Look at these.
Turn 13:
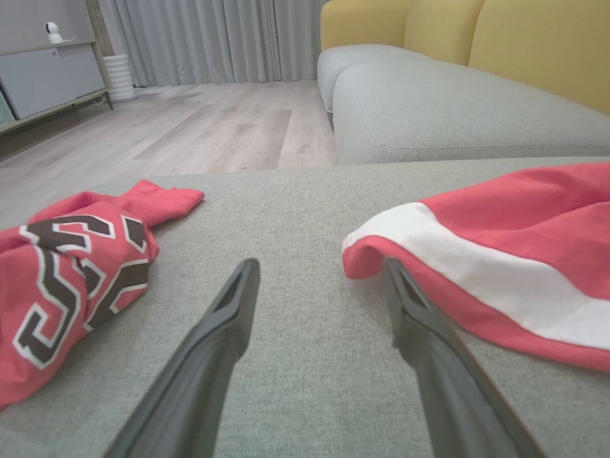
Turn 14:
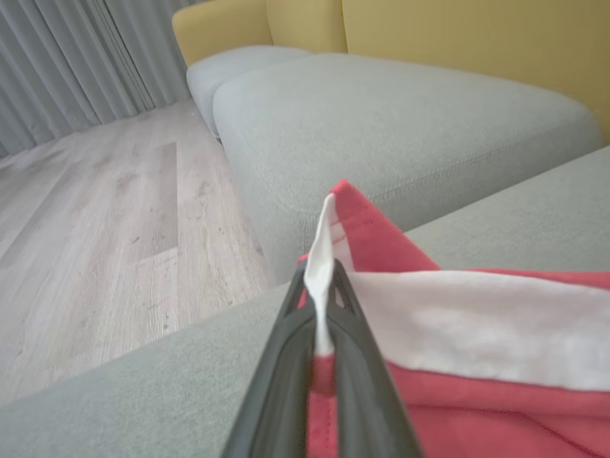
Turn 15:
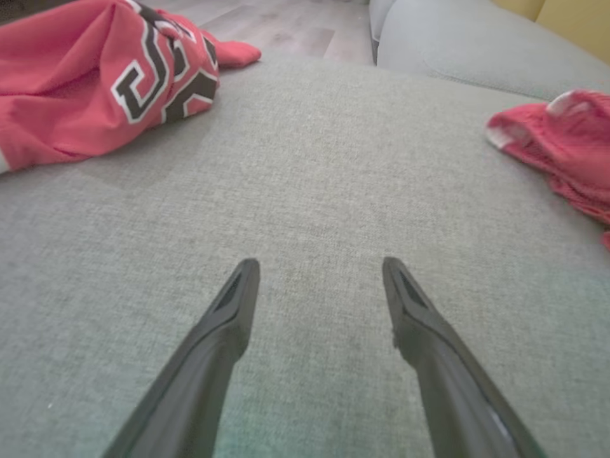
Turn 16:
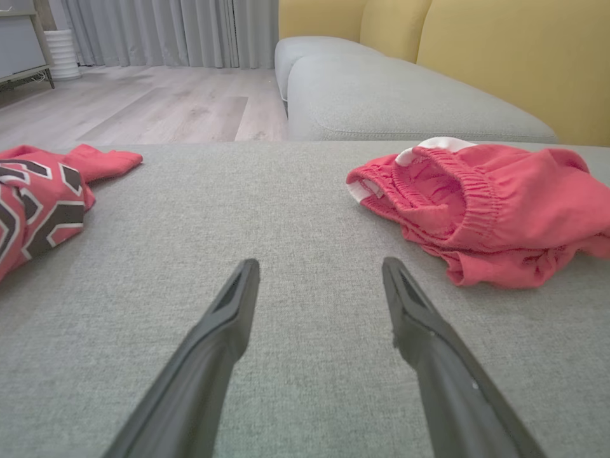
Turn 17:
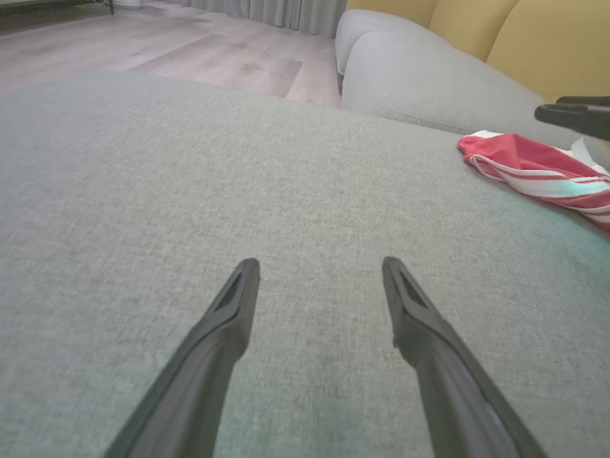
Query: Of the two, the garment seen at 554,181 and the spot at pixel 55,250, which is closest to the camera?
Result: The spot at pixel 55,250.
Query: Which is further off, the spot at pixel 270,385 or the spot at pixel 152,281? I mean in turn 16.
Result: The spot at pixel 152,281.
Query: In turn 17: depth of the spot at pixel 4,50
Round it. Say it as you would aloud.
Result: Five feet.
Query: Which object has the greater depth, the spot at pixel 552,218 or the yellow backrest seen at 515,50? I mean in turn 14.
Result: The yellow backrest seen at 515,50.
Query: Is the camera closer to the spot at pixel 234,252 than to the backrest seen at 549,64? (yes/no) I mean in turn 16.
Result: Yes.
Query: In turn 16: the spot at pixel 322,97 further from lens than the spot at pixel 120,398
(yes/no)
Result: Yes.
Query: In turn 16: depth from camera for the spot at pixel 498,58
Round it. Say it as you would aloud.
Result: Three feet.
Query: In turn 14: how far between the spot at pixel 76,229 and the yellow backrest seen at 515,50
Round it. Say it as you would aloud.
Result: Five feet.
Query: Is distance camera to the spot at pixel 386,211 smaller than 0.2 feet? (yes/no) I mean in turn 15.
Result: No.
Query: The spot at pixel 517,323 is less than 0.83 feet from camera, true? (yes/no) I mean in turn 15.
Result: Yes.
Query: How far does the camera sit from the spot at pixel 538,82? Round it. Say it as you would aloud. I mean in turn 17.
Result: Three feet.
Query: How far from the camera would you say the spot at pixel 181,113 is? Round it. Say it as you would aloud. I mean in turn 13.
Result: Eight feet.
